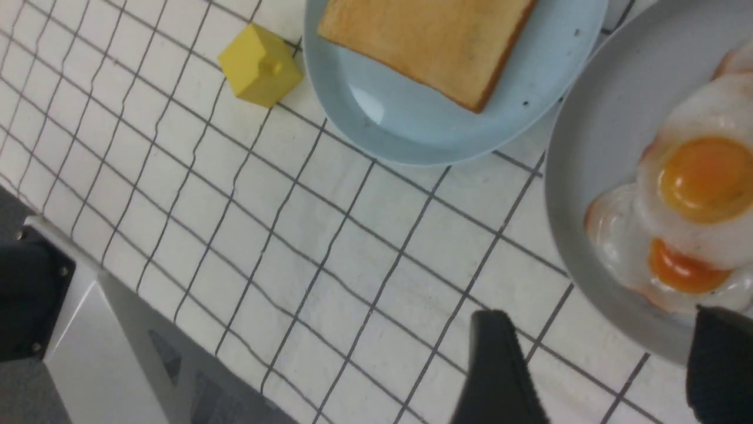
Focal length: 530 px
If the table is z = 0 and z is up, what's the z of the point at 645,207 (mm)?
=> 18
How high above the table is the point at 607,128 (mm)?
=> 0
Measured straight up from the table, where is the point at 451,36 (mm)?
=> 21
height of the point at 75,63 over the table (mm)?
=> 0
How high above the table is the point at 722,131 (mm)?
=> 19
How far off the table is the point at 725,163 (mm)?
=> 21
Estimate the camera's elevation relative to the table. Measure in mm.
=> 304
